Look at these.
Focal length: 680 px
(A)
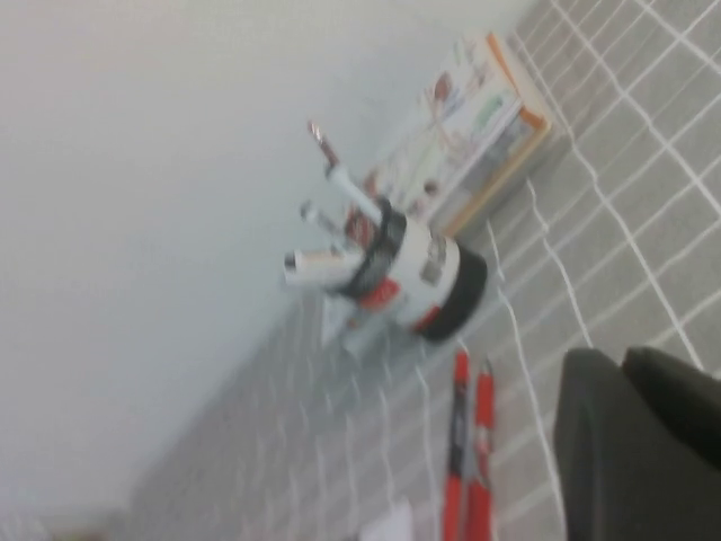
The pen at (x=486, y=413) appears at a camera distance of 17.1 inches.
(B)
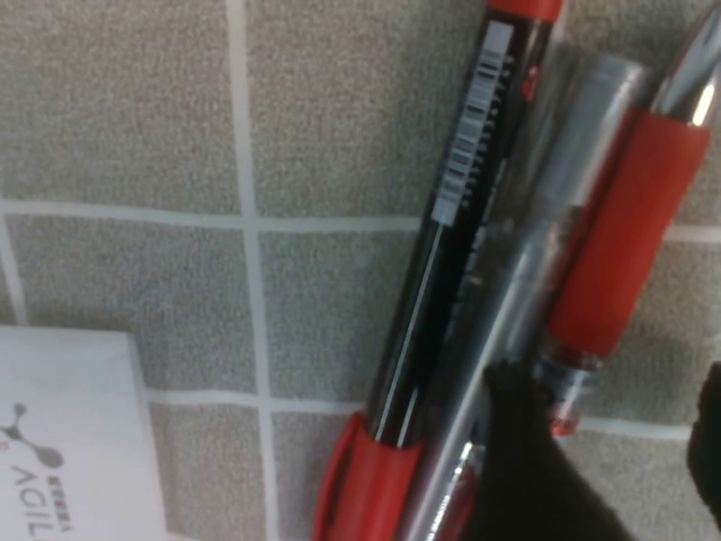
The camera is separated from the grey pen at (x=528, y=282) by 4.4 inches.
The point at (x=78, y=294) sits 5.5 inches from the camera.
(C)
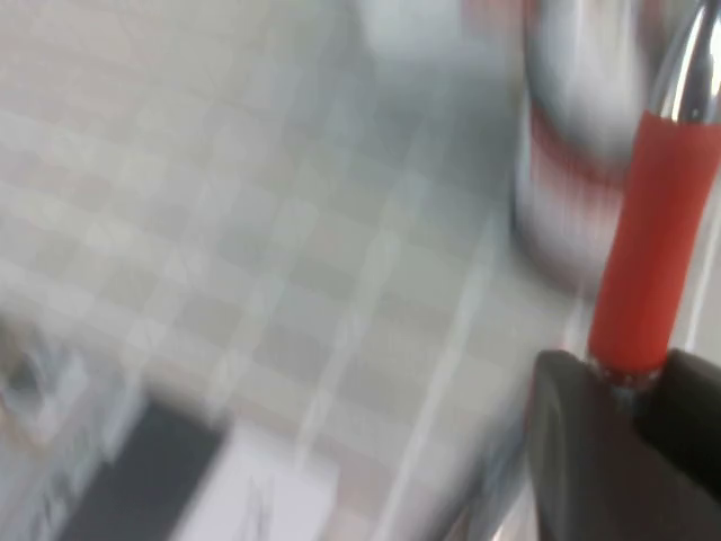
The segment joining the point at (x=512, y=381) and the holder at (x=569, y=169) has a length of 4.1 inches.
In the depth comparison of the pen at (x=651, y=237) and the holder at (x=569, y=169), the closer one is the pen.
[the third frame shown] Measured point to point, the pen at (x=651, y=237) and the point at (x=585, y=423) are 1.2 inches apart.
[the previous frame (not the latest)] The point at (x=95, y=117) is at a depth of 4.9 inches.
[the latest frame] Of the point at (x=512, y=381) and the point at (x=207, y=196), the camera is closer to the point at (x=512, y=381).
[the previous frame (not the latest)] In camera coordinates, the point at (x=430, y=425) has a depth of 5.0 inches.
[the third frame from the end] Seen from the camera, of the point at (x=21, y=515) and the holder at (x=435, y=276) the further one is the point at (x=21, y=515).
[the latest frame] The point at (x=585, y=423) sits 3.1 inches from the camera.
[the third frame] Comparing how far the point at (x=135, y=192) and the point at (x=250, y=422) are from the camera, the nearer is the point at (x=250, y=422).
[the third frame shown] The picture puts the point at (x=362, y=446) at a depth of 12.3 inches.
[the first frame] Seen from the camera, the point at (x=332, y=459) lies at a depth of 24.1 inches.
